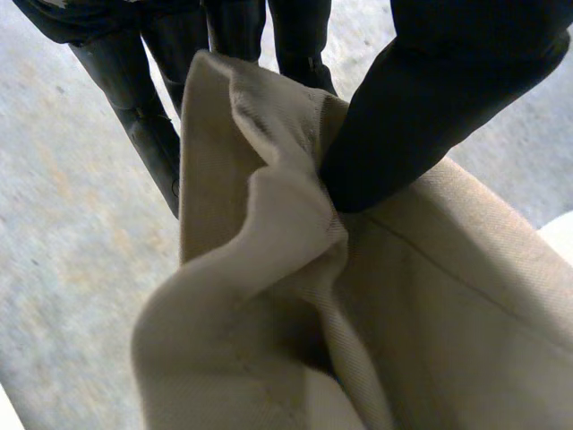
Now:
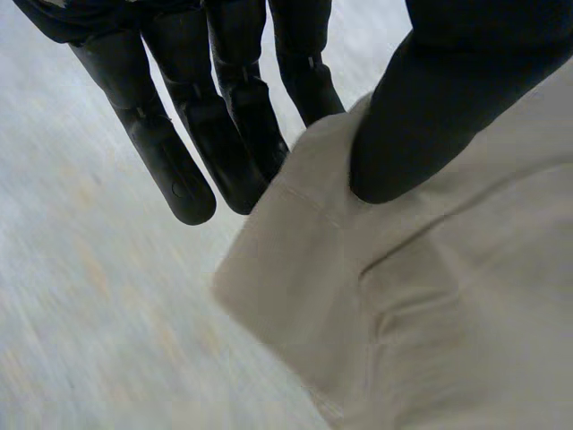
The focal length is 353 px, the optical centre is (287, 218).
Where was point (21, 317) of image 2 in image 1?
out of view
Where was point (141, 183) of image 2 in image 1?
[108, 107]
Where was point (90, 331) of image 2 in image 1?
[57, 231]
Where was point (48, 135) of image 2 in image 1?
[14, 43]
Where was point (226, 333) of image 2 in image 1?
[175, 247]
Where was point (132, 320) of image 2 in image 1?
[94, 227]
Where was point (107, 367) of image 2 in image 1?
[72, 262]
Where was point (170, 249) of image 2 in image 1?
[132, 171]
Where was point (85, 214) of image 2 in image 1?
[54, 129]
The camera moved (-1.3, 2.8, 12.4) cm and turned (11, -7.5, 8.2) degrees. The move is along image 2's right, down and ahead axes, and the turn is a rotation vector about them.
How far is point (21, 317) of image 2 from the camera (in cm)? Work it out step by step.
In image 1: out of view, so can't triangulate
Estimated depth ≈ 53.1 cm
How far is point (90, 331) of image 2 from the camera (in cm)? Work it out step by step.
In image 1: (57, 231)
Lens distortion: small
With the camera's turn undone = (57, 231) rotated by (-11, 7.5, -8.2) degrees = (120, 325)
Parallax in x = 120 − 90 = 30 px
Pixels from centre = 120 − 287 = -167 px
Depth = (focal length × move right − pixels from centre × move ahead) / parallax = (353 × (-1.3) − (-167) × 12.4) / 30 = (-458.9 − (-2070.8)) / 30 = 1611.9 / 30 = 53.7 cm
